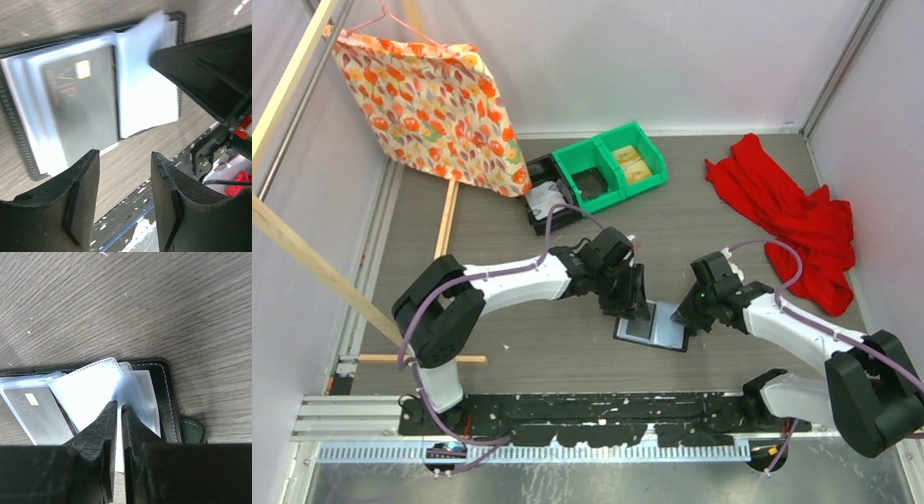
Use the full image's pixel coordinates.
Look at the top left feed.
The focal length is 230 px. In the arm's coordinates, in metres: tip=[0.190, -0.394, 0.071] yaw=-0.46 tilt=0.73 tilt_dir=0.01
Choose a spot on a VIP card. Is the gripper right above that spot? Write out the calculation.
VIP card: pixel (82, 99)
Going straight down, the gripper lands at: (91, 127)
Error right in the image ≈ -0.005 m
Error up in the image ≈ 0.026 m
Image right, in the arm's axes = (cos(yaw), sin(yaw)) = (cos(-0.46), sin(-0.46)) = (0.896, -0.444)
Image up, in the arm's axes = (-sin(yaw), cos(yaw)) = (0.444, 0.896)
Move = error right × image right + error up × image up = -0.005 × (0.896, -0.444) + 0.026 × (0.444, 0.896) = (0.007, 0.026) m
Goal = tip + move = (0.190, -0.394) + (0.007, 0.026) = (0.197, -0.368) m
Distance to move = √(0.007² + 0.026²) = 0.027 m
Lined up (within 0.02 m)? 0.027 ≥ 0.02, so no
